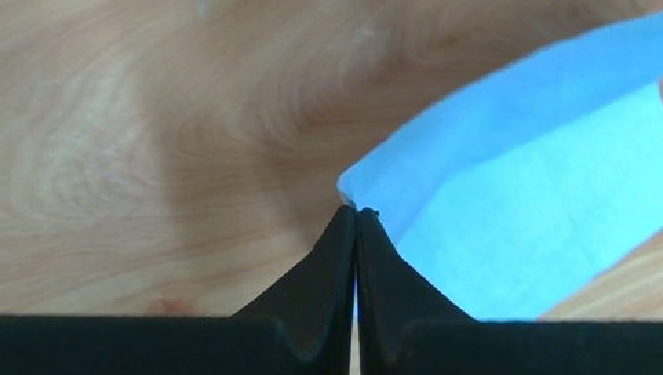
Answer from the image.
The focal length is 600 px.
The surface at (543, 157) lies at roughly 21.2 centimetres from the camera.
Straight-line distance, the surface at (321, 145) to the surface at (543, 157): 8.2 centimetres.
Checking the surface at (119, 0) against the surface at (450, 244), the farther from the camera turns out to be the surface at (450, 244).
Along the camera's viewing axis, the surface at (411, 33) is 19.4 centimetres out.
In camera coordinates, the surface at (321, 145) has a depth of 19.5 centimetres.
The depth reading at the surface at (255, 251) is 19.7 centimetres.
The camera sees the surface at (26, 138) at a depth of 17.5 centimetres.
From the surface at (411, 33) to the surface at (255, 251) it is 8.8 centimetres.
